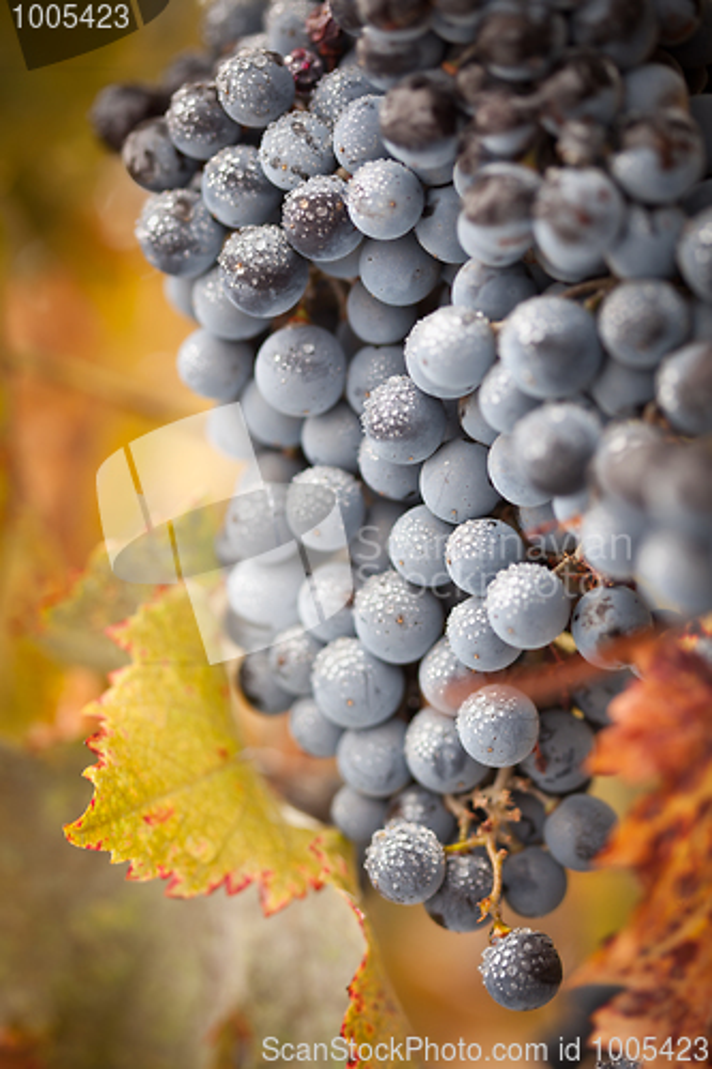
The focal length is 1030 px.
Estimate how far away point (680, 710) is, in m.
0.116
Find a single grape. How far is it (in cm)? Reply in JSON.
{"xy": [576, 217], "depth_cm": 11.8}
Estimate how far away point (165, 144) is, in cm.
16.0
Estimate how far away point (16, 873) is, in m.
0.212
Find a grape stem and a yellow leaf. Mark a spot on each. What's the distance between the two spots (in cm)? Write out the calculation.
Grape stem: pixel (486, 832), depth ≈ 15.7 cm
Yellow leaf: pixel (208, 798), depth ≈ 17.6 cm
Difference in the image plane ≈ 4.5 cm
Depth difference = 17.6 - 15.7 = 1.9 cm
Distance = √(difference in the image plane² + depth difference²) = √(4.5² + 1.9²) = 4.9 cm
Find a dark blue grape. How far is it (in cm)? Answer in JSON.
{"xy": [264, 272], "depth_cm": 14.6}
